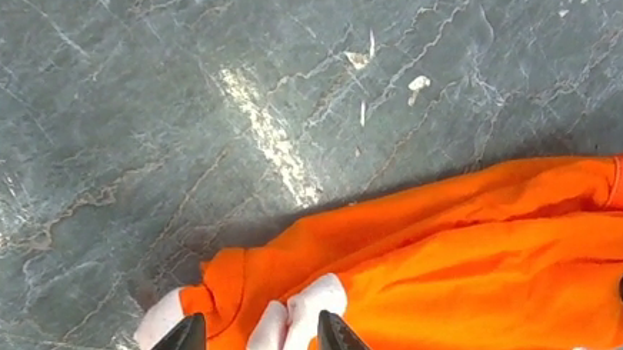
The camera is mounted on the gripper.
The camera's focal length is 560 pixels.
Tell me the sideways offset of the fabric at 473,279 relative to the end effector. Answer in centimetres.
7.6 centimetres to the right.

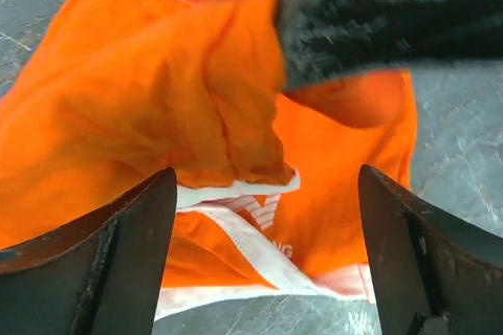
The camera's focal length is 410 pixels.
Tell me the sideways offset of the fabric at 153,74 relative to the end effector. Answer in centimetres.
2.7 centimetres to the left.

